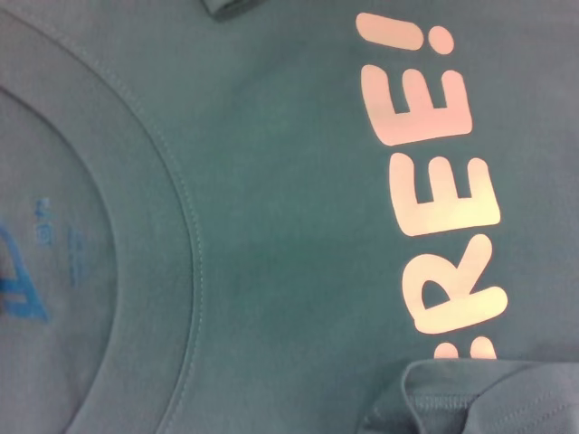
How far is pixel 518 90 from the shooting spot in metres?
0.268

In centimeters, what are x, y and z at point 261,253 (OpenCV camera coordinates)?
(-1.2, 1.2, 19.7)

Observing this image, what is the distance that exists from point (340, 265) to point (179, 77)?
91 mm

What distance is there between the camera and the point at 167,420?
0.564ft

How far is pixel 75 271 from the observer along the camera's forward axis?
0.561 ft

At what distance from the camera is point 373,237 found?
217 mm

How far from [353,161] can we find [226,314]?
8.1cm

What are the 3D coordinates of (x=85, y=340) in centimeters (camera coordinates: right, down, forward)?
(-6.4, 3.7, 16.8)

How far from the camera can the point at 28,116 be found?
17.6 centimetres

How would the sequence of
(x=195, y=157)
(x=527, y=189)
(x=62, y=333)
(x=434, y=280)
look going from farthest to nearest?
(x=527, y=189) > (x=434, y=280) > (x=195, y=157) > (x=62, y=333)

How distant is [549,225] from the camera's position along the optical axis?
25.6 cm

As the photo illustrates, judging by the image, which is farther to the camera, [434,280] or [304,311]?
[434,280]

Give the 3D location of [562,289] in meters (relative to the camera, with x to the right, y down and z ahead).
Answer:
(0.121, 0.032, 0.251)

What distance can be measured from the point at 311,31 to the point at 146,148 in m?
0.088

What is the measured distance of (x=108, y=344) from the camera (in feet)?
0.558

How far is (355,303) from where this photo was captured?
0.207 meters

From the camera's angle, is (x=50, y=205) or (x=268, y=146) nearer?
(x=50, y=205)

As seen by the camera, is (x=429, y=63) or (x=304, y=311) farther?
(x=429, y=63)

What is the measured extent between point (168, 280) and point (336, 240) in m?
0.065

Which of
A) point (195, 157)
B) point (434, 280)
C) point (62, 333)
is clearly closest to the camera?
point (62, 333)

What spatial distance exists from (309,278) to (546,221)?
12.5 centimetres

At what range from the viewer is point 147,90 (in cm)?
19.3

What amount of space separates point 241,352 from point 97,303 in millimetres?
49
